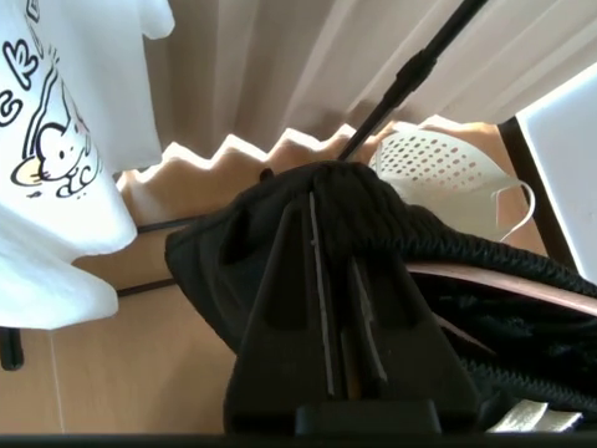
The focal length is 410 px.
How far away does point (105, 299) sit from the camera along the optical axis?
0.705 m

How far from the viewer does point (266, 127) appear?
1128 mm

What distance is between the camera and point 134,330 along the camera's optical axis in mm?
1067

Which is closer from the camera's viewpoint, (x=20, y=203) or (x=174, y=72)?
(x=20, y=203)

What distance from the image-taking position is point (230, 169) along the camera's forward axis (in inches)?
49.82

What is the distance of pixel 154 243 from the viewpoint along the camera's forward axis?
113.4cm

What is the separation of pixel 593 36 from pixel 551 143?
38.5cm

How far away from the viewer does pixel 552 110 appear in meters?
1.414

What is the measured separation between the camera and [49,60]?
371mm

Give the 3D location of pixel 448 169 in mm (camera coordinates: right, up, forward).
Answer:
(469, 169, 1252)

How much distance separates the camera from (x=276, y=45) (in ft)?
2.715

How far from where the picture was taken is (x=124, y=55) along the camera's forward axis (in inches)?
21.71

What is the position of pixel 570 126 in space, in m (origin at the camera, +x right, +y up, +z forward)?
(0.925, 0.332, 1.358)

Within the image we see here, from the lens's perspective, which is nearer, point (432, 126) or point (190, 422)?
point (190, 422)

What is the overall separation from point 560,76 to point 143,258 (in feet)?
4.725

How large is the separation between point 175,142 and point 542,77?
1.189 metres

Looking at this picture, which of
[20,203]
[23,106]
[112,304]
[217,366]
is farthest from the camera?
[217,366]

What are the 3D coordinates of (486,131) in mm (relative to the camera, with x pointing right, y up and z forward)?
(762, 374, 1617)

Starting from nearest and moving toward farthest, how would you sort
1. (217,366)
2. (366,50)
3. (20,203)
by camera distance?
(20,203)
(366,50)
(217,366)

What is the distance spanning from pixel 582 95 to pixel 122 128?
4.634 feet

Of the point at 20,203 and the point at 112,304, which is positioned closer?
the point at 20,203

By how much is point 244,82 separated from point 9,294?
741mm

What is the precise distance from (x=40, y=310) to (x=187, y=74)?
573 mm
